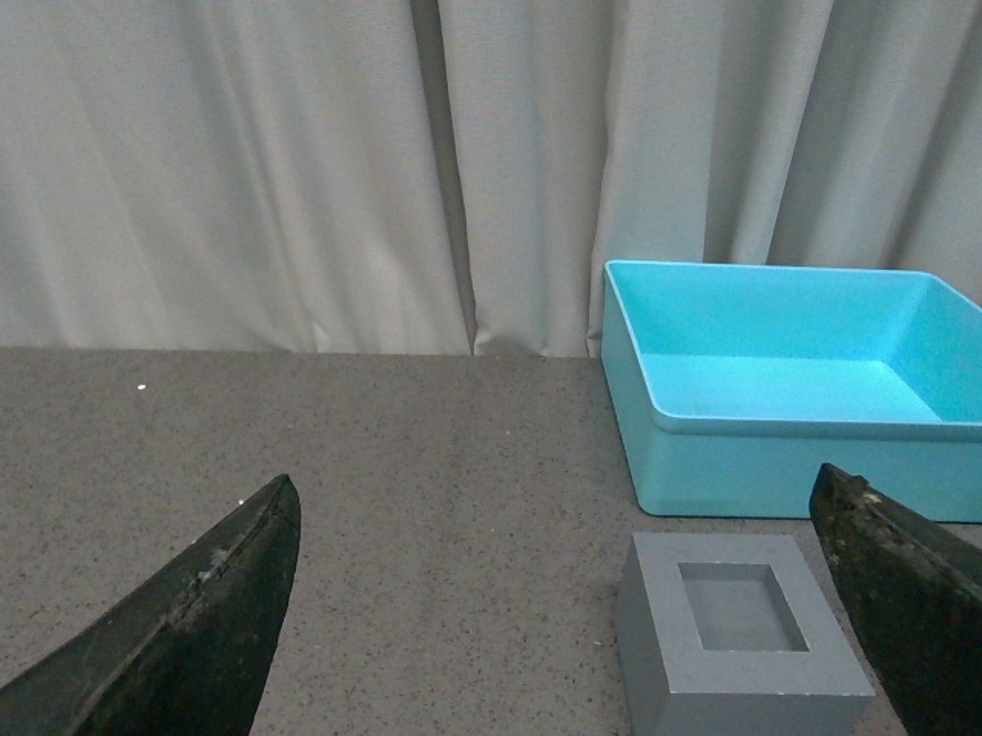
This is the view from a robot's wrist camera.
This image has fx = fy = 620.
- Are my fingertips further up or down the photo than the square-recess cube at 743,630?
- up
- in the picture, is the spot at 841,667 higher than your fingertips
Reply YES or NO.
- NO
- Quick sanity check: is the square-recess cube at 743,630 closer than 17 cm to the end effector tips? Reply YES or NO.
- NO
